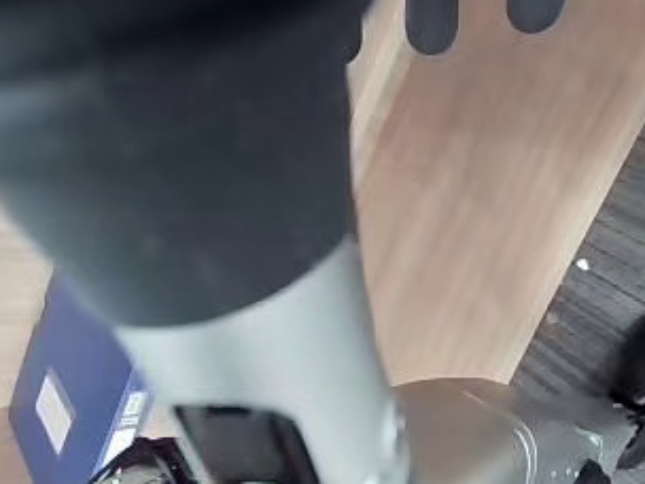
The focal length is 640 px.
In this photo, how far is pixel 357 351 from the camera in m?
0.130

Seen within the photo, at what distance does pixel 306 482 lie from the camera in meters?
0.148

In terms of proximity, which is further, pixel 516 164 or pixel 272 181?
pixel 516 164

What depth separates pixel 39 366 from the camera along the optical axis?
0.814m

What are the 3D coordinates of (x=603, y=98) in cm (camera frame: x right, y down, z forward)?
(33.4, -17.0, 74.2)

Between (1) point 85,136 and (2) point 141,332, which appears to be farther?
(2) point 141,332

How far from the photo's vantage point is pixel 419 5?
152 mm

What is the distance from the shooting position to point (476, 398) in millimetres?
301

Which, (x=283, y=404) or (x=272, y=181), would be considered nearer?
(x=272, y=181)

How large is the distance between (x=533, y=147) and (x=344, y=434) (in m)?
0.735

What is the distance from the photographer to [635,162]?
77.1cm

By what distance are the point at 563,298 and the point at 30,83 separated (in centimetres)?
83.8

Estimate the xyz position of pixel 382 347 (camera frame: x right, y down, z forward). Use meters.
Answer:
(0.091, 0.158, 0.974)

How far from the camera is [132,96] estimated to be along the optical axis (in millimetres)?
78

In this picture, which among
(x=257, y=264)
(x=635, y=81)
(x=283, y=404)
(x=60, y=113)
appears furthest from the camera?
(x=635, y=81)

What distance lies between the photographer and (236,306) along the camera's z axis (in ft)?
0.350

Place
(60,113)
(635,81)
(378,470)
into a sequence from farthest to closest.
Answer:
(635,81) → (378,470) → (60,113)

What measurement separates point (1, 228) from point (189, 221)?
74.5 centimetres

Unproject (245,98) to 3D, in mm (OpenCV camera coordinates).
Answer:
(-10, -19, 83)

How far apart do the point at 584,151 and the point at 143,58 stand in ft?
2.514

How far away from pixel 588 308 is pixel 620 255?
79 mm

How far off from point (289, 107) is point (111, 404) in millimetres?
643

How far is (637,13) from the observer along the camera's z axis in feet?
2.358
